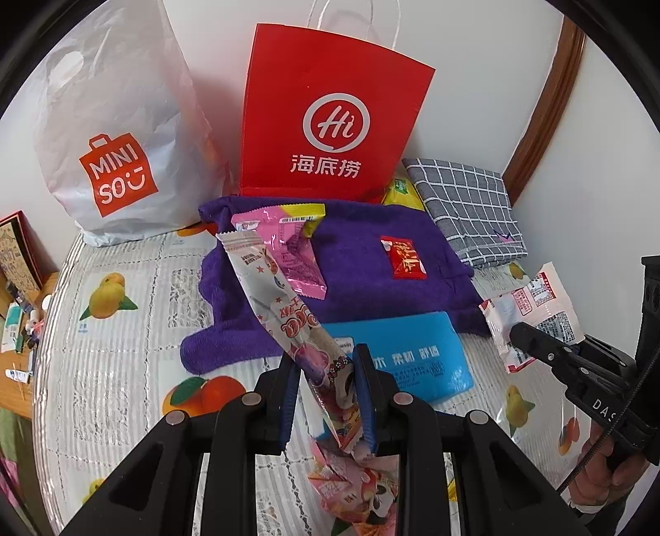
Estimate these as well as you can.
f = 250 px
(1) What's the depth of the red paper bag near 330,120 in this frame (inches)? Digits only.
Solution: 10.1
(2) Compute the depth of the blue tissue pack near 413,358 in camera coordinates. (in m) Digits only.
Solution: 0.198
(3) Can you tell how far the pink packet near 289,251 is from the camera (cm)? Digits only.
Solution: 24.6
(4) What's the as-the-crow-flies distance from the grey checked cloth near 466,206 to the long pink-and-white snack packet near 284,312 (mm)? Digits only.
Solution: 492
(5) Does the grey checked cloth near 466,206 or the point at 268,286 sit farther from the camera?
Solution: grey checked cloth near 466,206
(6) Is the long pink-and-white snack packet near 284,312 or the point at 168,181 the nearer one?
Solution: long pink-and-white snack packet near 284,312
